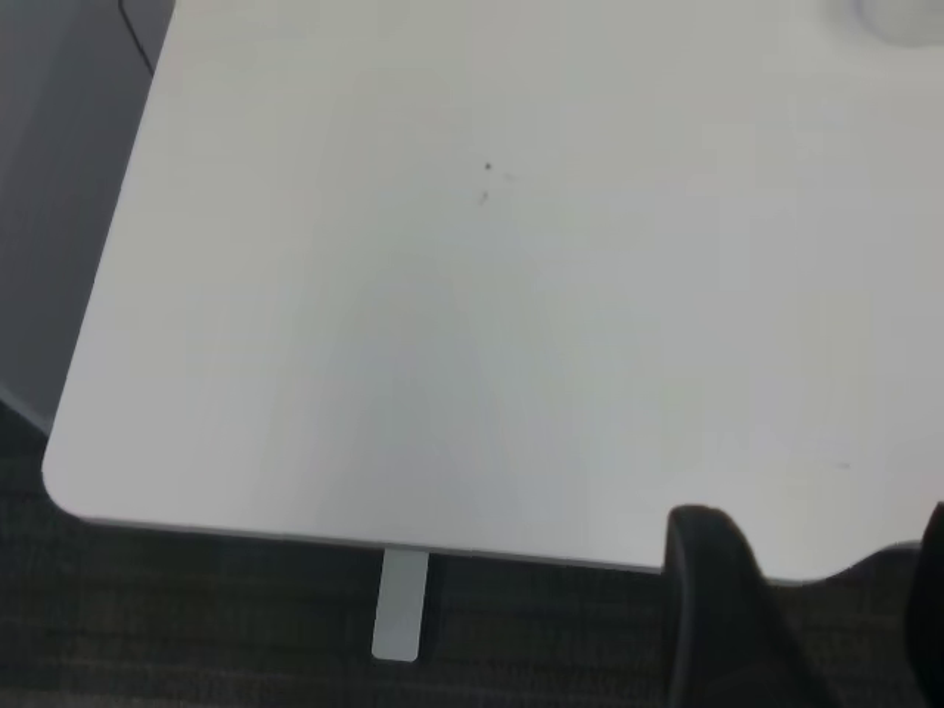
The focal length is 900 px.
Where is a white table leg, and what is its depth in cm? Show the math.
Position in the image: (401, 596)
Edges: (378, 603), (422, 608)
Apparent span = √((422 − 378)² + (608 − 603)²) = 44 px
True span ≈ 5.7 cm
Distance from the camera = focal length × true span ÷ apparent span = 900 × 5.7 ÷ 44 = 116.6 cm
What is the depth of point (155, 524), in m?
0.47
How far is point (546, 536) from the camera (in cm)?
46.0
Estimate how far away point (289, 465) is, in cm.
47.7
